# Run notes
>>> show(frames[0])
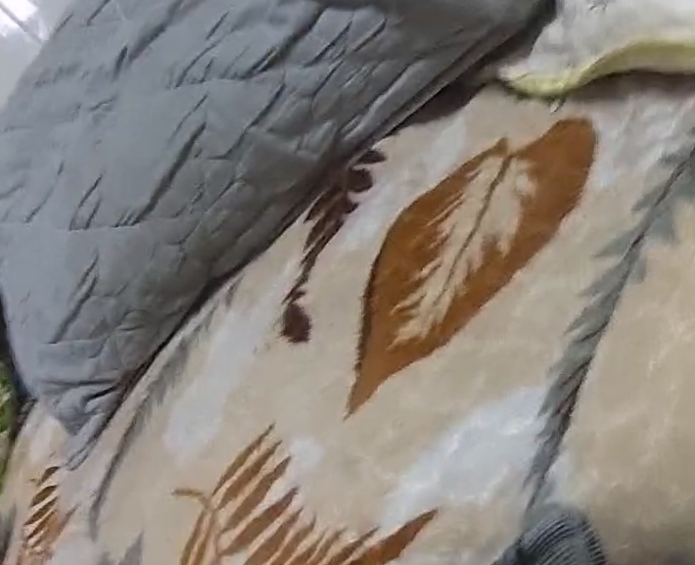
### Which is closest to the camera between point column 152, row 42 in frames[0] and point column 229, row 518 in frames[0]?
Point column 229, row 518 in frames[0].

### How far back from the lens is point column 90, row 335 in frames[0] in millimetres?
About 465 mm.

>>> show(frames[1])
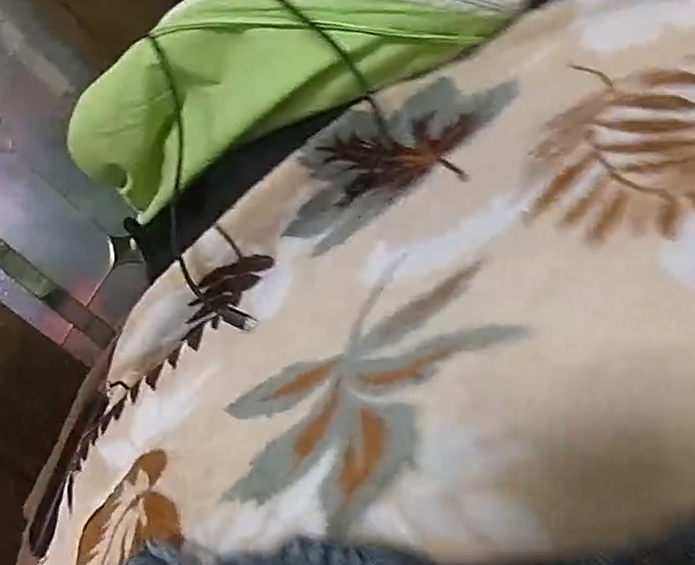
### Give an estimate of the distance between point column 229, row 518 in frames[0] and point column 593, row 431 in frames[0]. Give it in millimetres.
About 194 mm.

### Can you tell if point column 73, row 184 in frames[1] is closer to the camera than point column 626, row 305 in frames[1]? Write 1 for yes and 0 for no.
0

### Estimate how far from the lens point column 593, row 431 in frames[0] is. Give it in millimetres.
About 152 mm.

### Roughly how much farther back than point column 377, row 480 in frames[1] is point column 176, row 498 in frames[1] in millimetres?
About 86 mm.

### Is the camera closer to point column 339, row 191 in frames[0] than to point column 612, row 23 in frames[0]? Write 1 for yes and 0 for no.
0

